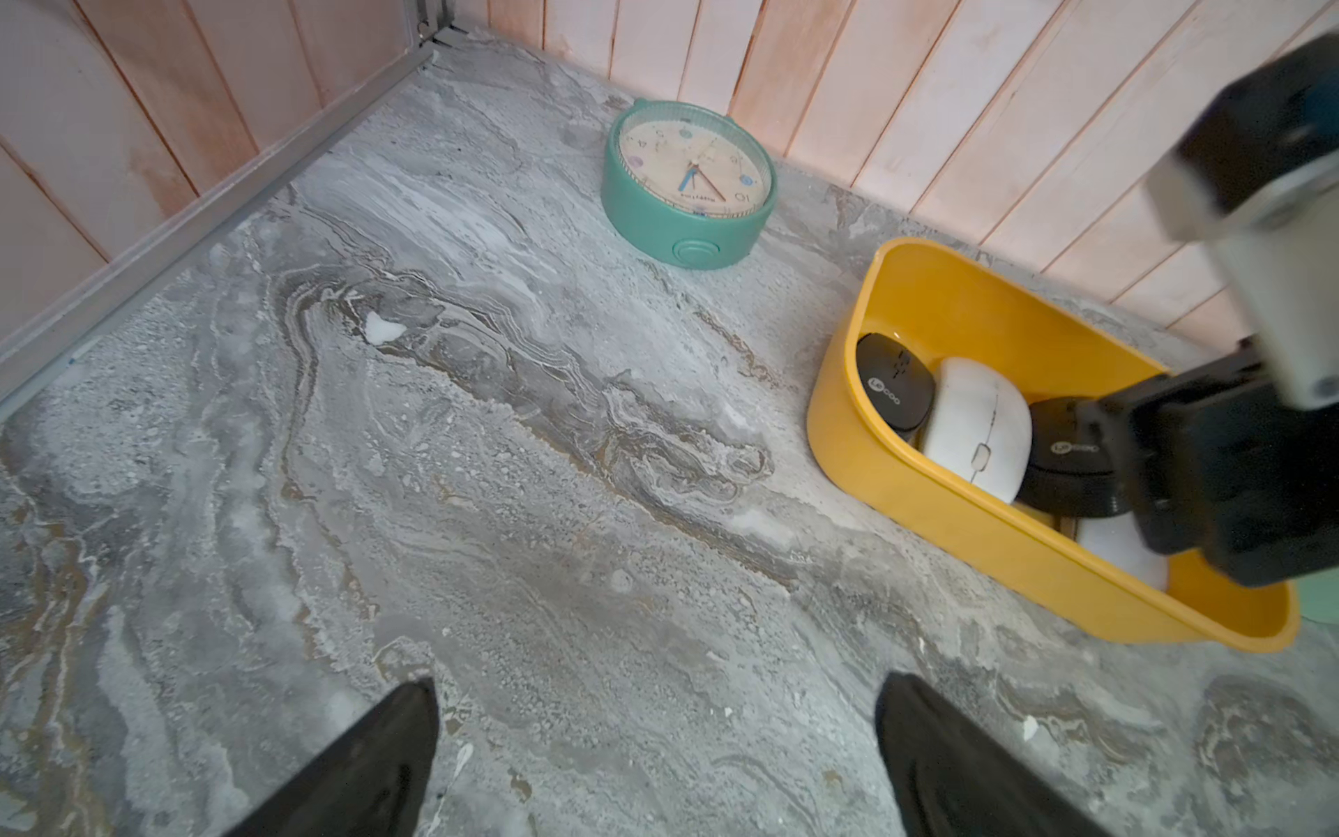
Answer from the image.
Q1. In image pixel coordinates, with x growing rightward, does the white mouse at pixel (978, 428) have a smaller x value than the green clock at pixel (690, 176)?
Options: no | yes
A1. no

Q2. If a spotlight sweeping sideways lit the white mouse at pixel (978, 428) first and then the green clock at pixel (690, 176), which way was it moving, left or right?
Options: right | left
A2. left

Q3. If you scatter-plot the objects' pixel coordinates on matplotlib's default y-up axes without inverting them, which of the white mouse at pixel (978, 428) or the green clock at pixel (690, 176) is plotted lower?
Options: the white mouse | the green clock
A3. the green clock

Q4. Sliding the camera sideways to centre the storage box at pixel (932, 300), which way should it move, right or left?
Options: right | left
A4. right

